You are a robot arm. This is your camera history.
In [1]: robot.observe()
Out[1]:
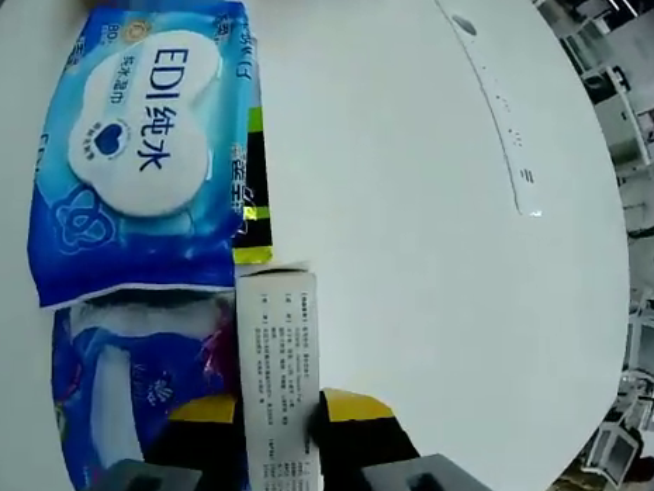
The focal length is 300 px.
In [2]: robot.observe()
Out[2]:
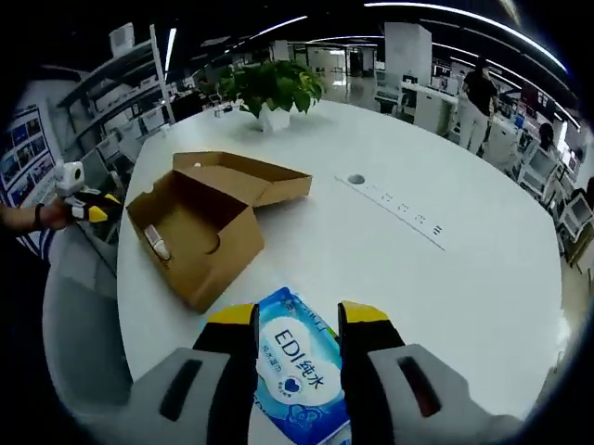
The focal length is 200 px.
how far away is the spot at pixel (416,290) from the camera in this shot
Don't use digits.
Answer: Twenty-four centimetres
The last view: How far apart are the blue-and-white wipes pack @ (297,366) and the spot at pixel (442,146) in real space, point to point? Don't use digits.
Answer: Eighty-three centimetres
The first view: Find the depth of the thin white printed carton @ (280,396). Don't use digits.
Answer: Ten centimetres
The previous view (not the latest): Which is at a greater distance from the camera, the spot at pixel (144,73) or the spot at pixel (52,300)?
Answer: The spot at pixel (144,73)
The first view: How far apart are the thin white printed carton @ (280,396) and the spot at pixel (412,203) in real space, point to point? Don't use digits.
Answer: Fifteen centimetres
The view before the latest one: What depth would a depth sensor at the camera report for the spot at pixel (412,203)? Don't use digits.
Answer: Twenty centimetres
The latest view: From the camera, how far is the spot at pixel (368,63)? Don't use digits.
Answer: Three hundred eighty-four centimetres
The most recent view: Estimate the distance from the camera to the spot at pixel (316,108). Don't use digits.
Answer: Ninety-five centimetres
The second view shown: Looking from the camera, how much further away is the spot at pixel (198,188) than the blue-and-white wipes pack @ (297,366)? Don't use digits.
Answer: Twenty centimetres
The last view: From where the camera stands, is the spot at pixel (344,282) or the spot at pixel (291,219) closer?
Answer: The spot at pixel (344,282)
